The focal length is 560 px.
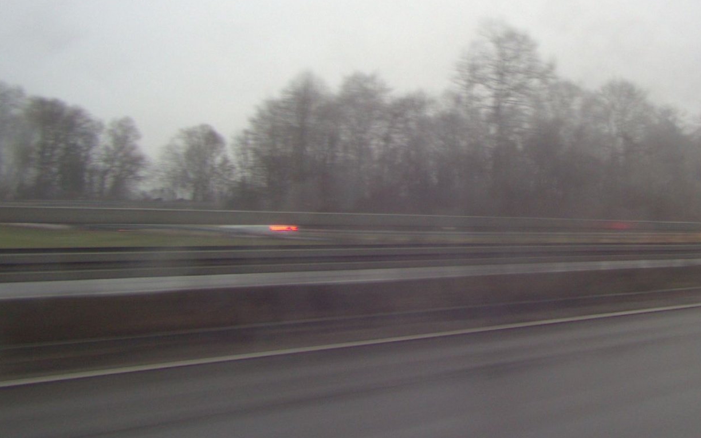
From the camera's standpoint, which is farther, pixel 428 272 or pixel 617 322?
pixel 428 272

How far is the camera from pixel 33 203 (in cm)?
715

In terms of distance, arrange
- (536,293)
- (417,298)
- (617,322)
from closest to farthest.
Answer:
(617,322) → (417,298) → (536,293)

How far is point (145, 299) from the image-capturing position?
7761mm

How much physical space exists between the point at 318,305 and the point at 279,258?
93cm

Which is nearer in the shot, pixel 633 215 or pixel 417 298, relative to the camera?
pixel 417 298

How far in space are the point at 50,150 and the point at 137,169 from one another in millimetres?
911

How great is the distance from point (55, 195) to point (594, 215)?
30.8 ft

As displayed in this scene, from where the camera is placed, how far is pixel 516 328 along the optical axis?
7.67 metres

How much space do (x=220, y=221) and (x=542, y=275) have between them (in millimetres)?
6141

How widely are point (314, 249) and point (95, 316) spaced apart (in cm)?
287

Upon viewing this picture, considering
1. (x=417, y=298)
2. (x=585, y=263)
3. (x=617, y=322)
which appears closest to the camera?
(x=617, y=322)

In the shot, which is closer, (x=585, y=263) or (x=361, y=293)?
(x=361, y=293)

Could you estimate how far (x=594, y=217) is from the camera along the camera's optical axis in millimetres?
11183

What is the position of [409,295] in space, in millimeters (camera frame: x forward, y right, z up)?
(8295, 881, -1085)

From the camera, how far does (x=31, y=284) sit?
716 centimetres

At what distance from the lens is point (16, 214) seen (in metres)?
7.06

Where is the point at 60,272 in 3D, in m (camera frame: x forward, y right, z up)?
(7.07, -3.30, -0.59)

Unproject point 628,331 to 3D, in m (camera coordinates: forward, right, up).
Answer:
(7.07, 3.69, -1.45)

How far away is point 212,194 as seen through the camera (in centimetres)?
796

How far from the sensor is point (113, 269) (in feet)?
24.0

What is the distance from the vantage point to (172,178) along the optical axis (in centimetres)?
783

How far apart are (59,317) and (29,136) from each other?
2.03 metres
